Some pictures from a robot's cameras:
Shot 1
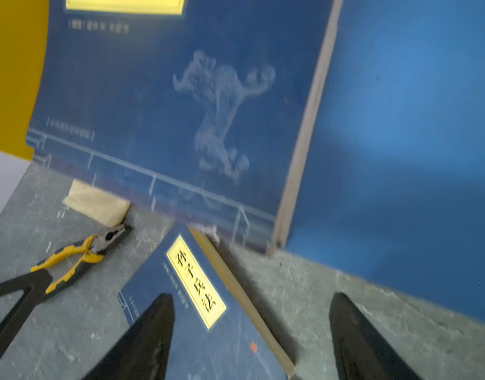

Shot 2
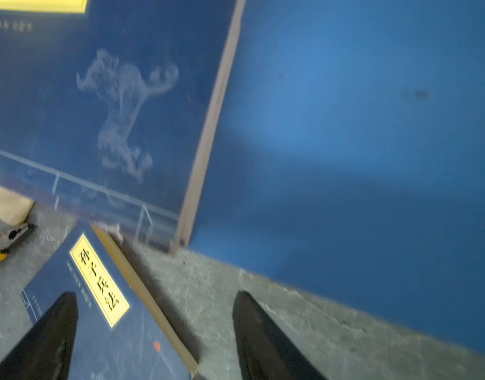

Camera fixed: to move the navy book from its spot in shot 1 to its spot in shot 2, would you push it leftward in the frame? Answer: yes
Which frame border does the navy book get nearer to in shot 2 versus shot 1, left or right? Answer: left
